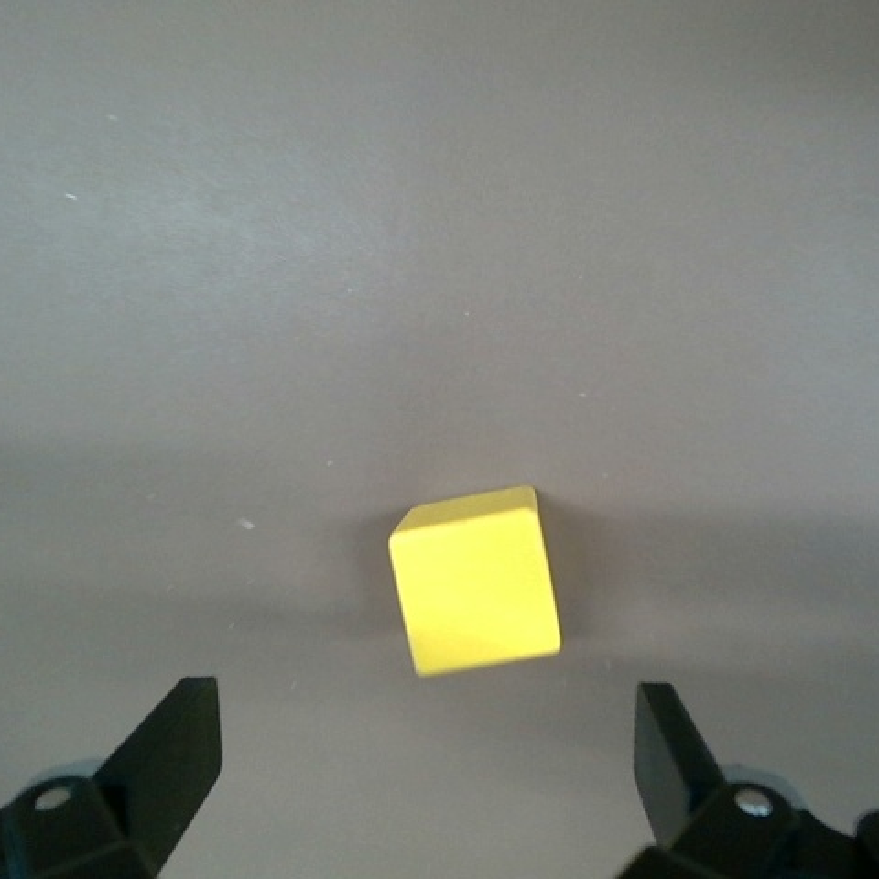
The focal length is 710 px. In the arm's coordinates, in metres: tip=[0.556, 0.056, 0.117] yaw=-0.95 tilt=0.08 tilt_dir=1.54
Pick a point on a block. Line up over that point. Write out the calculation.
Block: pixel (477, 581)
Where the gripper would land: (459, 609)
Error right in the image ≈ 0.006 m
Error up in the image ≈ 0.010 m
Image right, in the arm's axes = (cos(yaw), sin(yaw)) = (cos(-0.95), sin(-0.95)) = (0.582, -0.813)
Image up, in the arm's axes = (-sin(yaw), cos(yaw)) = (0.813, 0.582)
Move = error right × image right + error up × image up = 0.006 × (0.582, -0.813) + 0.010 × (0.813, 0.582) = (0.012, 0.001) m
New position = tip + move = (0.556, 0.056) + (0.012, 0.001) = (0.568, 0.057) m
Length of the move = √(0.012² + 0.001²) = 0.012 m
Lined up to begin with (within 0.02 m)? 0.012 < 0.02, so yes
